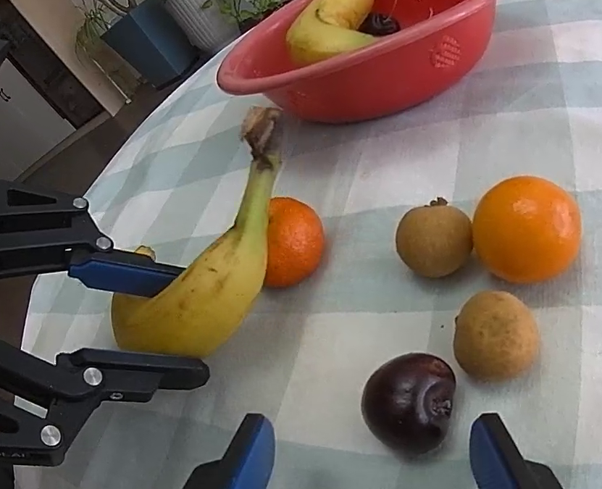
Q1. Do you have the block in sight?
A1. No.

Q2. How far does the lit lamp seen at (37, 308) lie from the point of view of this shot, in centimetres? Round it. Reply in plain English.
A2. I can't spot any lit lamp.

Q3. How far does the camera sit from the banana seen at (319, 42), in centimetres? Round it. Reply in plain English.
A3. Looks like 21 cm.

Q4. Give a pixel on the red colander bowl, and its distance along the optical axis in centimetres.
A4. (440, 61), 20 cm

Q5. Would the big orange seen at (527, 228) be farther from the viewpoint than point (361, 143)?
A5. No.

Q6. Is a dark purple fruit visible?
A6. Yes.

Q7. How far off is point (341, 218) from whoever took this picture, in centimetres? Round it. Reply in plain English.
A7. About 21 cm from the camera.

